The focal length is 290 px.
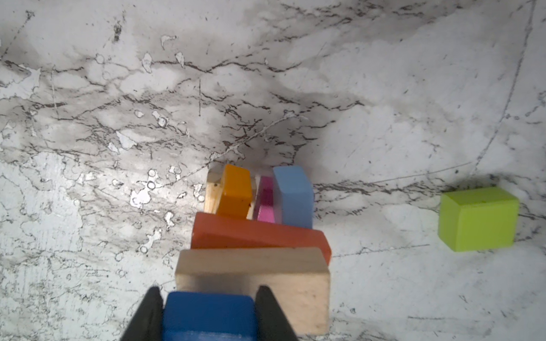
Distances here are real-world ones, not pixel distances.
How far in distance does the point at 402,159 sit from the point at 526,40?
78mm

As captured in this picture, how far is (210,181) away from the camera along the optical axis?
16.2cm

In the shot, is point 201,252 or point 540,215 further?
point 540,215

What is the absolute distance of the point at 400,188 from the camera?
19.5cm

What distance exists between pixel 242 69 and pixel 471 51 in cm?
11.8

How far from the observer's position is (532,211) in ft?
0.70

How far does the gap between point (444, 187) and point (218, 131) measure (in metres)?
0.14

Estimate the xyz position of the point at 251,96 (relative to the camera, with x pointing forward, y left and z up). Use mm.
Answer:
(159, 13, 39)

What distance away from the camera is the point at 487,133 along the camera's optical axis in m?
0.19

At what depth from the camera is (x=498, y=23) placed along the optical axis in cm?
16.5

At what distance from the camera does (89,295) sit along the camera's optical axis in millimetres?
198

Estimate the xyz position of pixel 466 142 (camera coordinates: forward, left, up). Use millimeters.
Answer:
(189, -105, 16)

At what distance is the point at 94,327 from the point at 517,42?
12.45 inches

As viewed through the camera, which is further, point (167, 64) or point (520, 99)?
point (520, 99)

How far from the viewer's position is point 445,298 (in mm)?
233

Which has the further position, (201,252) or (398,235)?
(398,235)

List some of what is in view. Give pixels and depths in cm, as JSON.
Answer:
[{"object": "red-orange bar", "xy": [255, 236], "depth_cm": 12.8}, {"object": "lime green cube", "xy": [478, 218], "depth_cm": 19.0}, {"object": "bare wood bar", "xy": [295, 283], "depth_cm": 11.7}, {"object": "orange block", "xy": [236, 189], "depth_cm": 13.6}, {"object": "dark blue block", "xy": [208, 336], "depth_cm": 8.4}, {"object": "light blue block", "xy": [293, 195], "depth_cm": 13.7}]

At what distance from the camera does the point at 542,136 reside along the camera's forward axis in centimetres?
19.3
